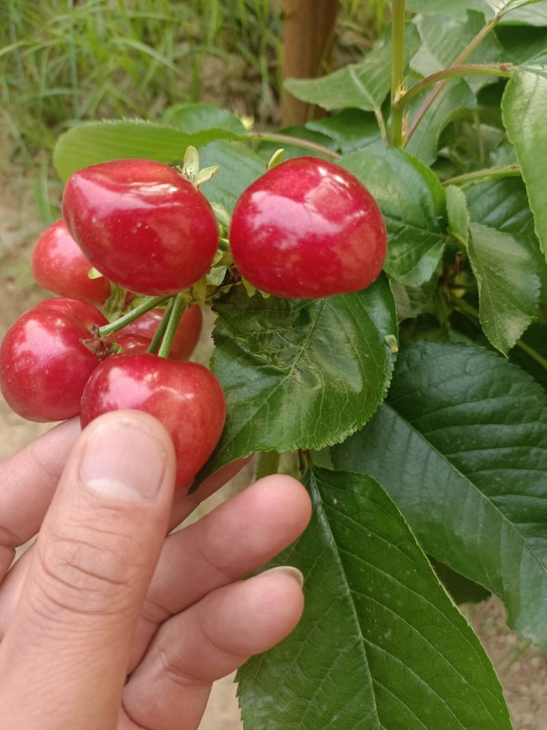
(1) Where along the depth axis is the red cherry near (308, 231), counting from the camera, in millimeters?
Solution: 160 millimeters.
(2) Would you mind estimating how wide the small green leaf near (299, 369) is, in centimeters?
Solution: 3.4 centimeters.
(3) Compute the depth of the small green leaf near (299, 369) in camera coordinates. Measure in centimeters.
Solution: 18.7 centimeters.
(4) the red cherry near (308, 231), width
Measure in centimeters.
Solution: 2.5 centimeters.
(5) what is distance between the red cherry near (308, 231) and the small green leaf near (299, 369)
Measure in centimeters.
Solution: 3.5 centimeters.
